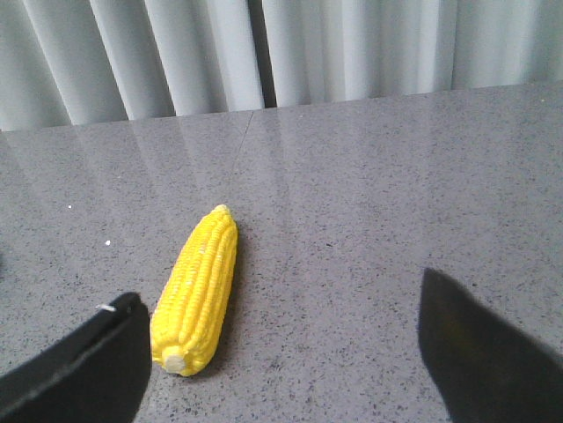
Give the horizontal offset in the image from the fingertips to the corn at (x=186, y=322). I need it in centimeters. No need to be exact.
6 cm to the left
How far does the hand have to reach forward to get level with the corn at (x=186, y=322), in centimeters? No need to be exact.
roughly 14 cm
